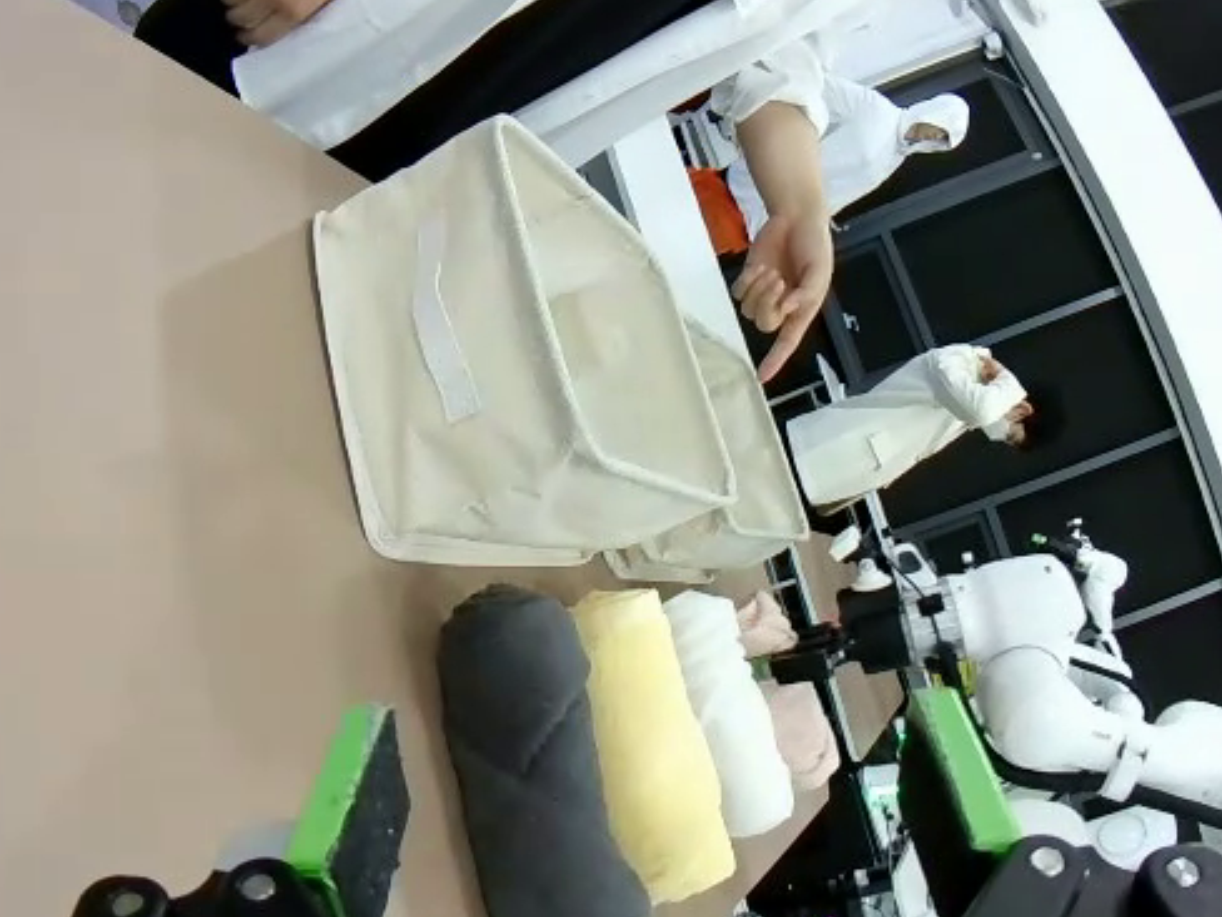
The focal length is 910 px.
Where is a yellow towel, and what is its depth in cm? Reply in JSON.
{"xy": [659, 785], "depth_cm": 56.8}
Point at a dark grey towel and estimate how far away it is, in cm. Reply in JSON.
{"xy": [567, 903], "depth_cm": 41.1}
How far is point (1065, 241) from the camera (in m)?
3.88
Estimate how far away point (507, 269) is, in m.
0.45
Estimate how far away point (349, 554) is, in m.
0.45
